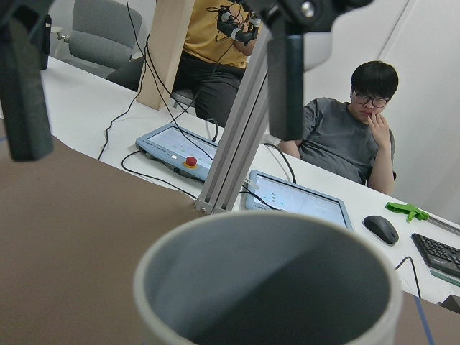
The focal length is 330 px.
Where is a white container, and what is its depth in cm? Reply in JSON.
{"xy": [248, 277], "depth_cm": 14.8}
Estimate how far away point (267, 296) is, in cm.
15.1
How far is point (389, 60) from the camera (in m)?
2.185
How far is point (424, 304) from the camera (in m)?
0.596
